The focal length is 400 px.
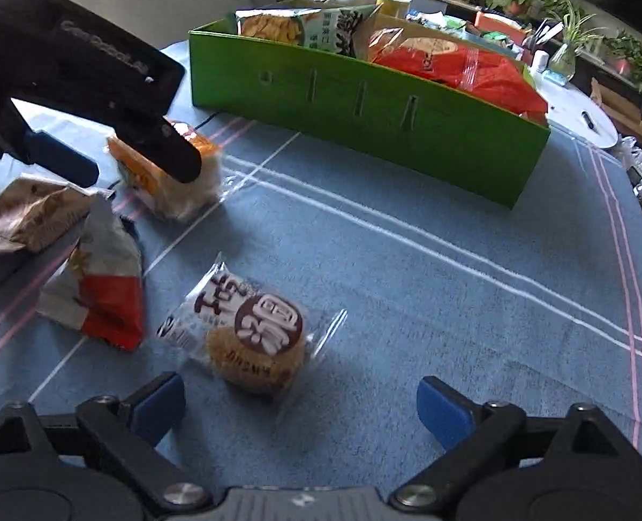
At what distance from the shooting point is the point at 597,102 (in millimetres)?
1633

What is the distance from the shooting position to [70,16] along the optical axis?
84 mm

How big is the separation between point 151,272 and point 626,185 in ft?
1.532

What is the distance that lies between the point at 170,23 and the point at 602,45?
8.028 ft

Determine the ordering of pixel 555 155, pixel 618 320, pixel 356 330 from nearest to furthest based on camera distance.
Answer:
pixel 356 330, pixel 618 320, pixel 555 155

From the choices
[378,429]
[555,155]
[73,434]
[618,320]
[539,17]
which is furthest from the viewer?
[539,17]

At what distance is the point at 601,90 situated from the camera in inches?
66.30

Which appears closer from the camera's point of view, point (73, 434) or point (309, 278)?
point (73, 434)

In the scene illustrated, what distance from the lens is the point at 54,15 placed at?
0.080m

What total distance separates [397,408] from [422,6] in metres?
2.410

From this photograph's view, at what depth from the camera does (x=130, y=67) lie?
104 millimetres

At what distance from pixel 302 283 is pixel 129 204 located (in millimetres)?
115

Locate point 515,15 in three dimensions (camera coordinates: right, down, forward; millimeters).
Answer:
(1121, -1408, 1753)

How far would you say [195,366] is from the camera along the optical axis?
153 millimetres

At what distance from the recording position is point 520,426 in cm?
7.6

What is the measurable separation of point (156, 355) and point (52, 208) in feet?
0.364

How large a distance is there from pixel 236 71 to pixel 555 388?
291 mm

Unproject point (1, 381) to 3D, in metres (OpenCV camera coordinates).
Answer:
(-0.140, 0.051, 0.128)

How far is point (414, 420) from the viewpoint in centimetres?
14.9

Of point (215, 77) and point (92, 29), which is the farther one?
point (215, 77)

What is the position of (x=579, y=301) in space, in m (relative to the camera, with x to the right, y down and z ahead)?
(0.161, 0.023, 0.209)

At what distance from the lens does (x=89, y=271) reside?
0.472 feet

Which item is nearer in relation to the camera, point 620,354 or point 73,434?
point 73,434
